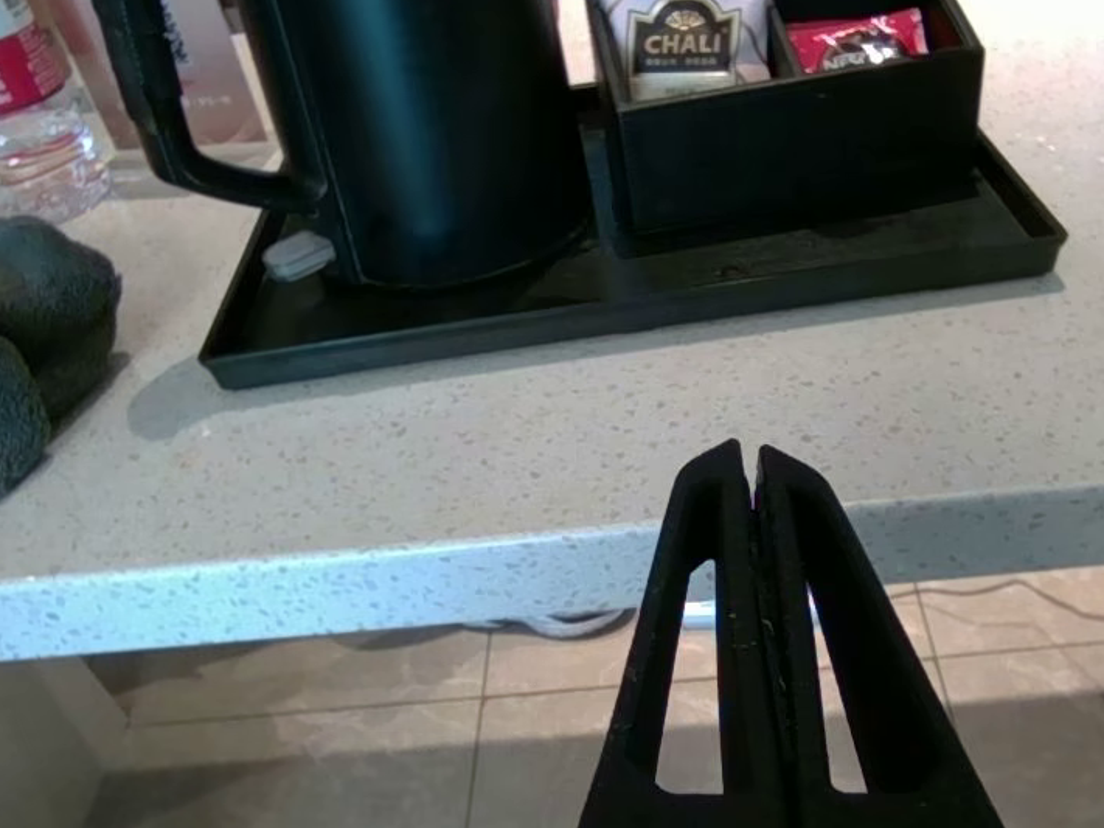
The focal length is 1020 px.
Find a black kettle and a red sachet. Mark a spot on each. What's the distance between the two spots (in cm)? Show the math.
Black kettle: at (402, 48), depth ≈ 40.1 cm
Red sachet: at (857, 36), depth ≈ 49.9 cm
Gap in the image plane ≈ 20.4 cm
Depth gap = 49.9 − 40.1 = 9.8 cm
Total distance = √(gap in the image plane² + depth gap²) = √(20.4² + 9.8²) = 22.6 cm
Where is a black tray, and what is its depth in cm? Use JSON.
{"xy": [312, 328], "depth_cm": 45.1}
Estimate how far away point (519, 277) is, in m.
0.470
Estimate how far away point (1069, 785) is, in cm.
123.5
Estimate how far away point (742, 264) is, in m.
0.457
